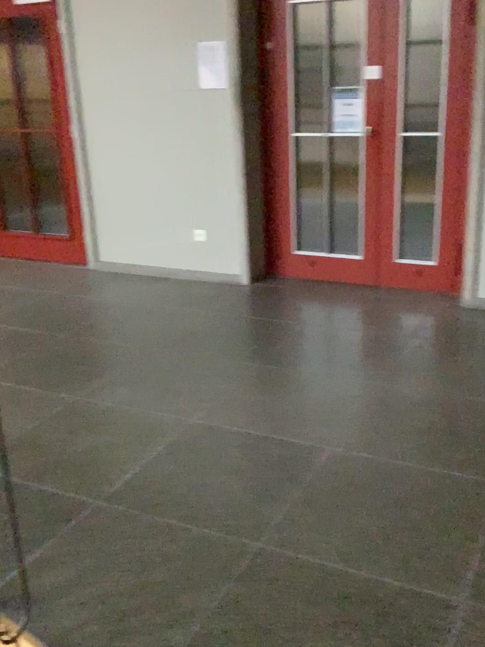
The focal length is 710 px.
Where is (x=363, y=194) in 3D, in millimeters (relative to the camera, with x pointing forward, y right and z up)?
(4907, 845, 898)

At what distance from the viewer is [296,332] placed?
4.30 meters

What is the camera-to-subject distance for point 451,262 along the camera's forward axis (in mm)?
4770

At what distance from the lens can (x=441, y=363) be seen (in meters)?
3.78

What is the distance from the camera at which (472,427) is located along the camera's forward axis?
122 inches

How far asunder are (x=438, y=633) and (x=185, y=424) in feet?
5.08

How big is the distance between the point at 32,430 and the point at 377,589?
5.78 feet

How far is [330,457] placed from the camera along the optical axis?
2.94 meters

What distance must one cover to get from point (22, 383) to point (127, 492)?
4.15 ft

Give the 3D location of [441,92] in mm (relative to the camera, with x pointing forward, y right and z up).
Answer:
(4473, 1275, 1475)

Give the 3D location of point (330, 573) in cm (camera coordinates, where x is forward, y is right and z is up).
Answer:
(227, 28, -78)

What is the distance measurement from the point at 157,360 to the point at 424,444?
5.29 feet

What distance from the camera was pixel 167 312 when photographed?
186 inches

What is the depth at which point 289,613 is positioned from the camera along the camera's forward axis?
2.12m

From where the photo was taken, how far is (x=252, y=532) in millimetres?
2500

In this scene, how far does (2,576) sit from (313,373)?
6.12 ft

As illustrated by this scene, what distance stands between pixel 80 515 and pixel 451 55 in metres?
3.46

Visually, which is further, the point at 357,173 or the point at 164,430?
the point at 357,173

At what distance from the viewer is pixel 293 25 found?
481 cm
